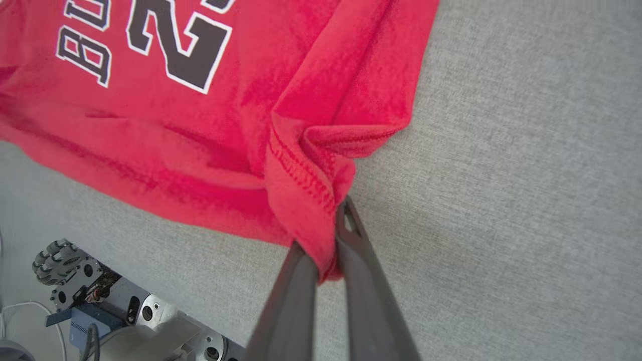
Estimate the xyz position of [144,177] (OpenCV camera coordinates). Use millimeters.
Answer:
(-121, -2, 167)

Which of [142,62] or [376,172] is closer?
[376,172]

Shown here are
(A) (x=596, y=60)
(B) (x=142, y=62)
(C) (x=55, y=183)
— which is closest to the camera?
(A) (x=596, y=60)

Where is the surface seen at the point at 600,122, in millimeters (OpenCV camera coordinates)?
(137, -29, 115)

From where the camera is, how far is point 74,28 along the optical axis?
0.174m

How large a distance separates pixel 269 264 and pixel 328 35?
0.441 ft

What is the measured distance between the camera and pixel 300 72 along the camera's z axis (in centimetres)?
12.8

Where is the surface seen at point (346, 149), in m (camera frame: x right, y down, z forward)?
(0.013, -0.016, 0.131)

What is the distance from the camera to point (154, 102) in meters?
0.163

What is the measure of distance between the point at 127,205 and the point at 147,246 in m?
0.033

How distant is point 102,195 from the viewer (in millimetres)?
179

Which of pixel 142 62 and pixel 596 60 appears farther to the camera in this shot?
pixel 142 62

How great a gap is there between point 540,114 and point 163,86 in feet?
0.718

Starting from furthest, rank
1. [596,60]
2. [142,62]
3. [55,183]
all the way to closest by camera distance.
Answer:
[55,183] > [142,62] > [596,60]

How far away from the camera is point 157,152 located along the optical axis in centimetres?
15.9

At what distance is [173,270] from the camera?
0.547ft

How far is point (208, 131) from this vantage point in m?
0.155

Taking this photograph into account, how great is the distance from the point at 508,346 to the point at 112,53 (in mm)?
305

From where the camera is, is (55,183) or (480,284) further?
(55,183)

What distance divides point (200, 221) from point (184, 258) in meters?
0.030

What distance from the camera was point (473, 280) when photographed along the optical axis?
0.415 feet

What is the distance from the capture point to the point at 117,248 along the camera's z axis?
0.179m

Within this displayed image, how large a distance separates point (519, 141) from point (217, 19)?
0.182m
